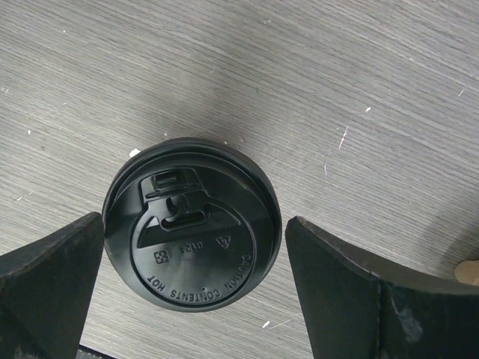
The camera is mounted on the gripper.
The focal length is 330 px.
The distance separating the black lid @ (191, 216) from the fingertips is 5mm.
